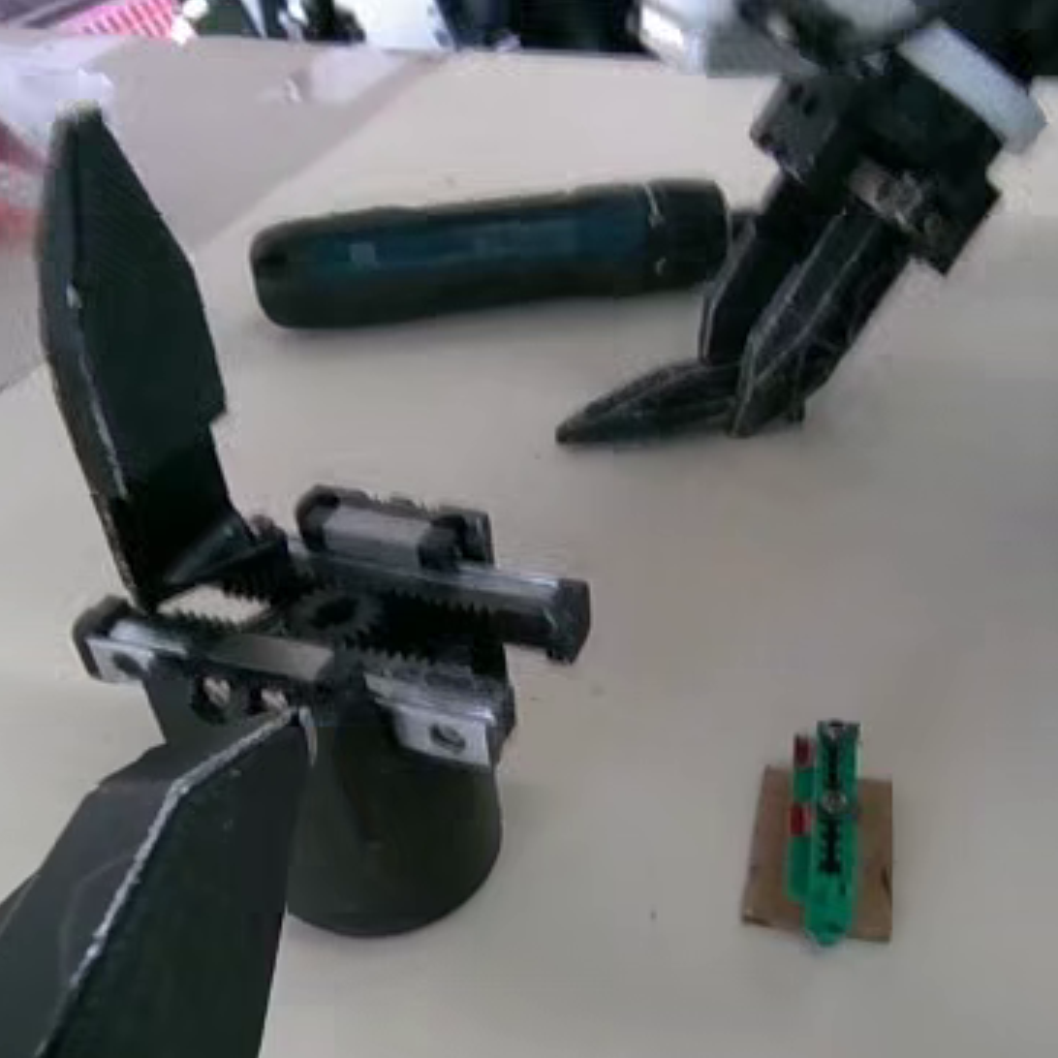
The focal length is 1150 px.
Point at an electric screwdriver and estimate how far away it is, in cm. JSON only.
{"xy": [483, 251], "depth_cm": 39.9}
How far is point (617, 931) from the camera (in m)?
0.22
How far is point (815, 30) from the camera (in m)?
0.27
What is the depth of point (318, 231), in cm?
39.4
